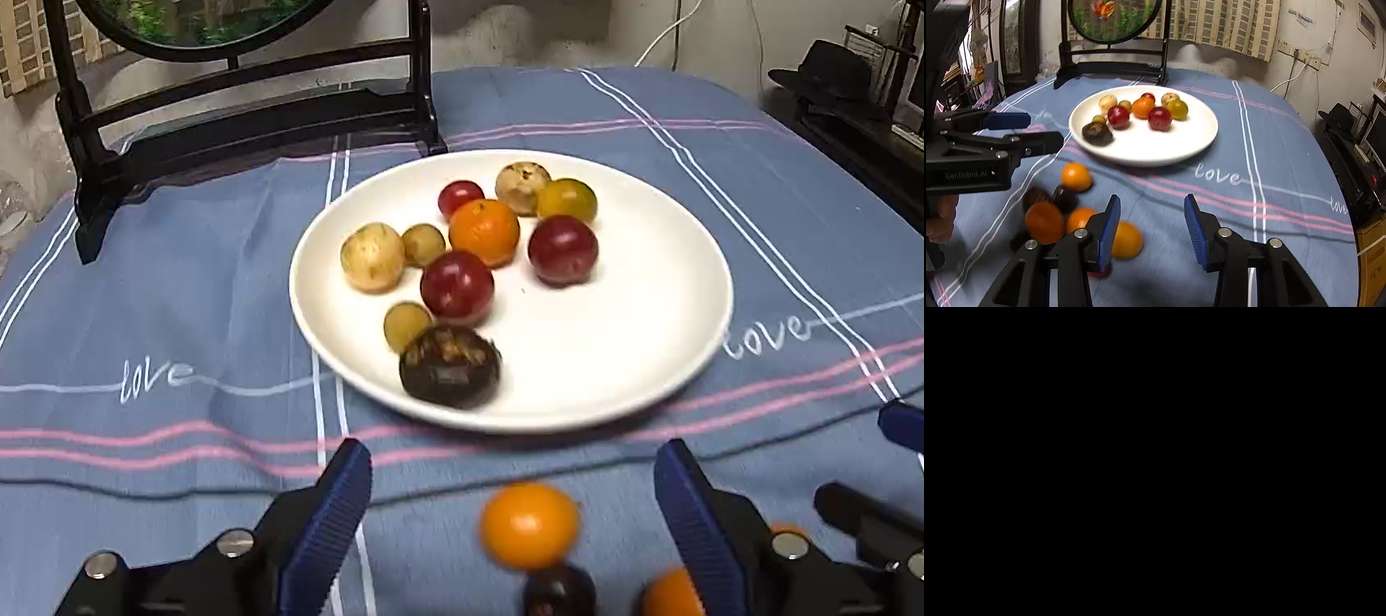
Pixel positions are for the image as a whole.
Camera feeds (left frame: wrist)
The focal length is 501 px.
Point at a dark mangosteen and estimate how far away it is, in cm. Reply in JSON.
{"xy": [451, 364], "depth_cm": 21.4}
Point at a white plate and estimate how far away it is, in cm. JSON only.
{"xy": [633, 368], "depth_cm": 25.2}
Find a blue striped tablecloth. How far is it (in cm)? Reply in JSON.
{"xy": [145, 288], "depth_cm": 29.0}
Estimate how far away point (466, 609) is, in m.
0.168
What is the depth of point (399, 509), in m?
0.198
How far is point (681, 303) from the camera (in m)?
0.282
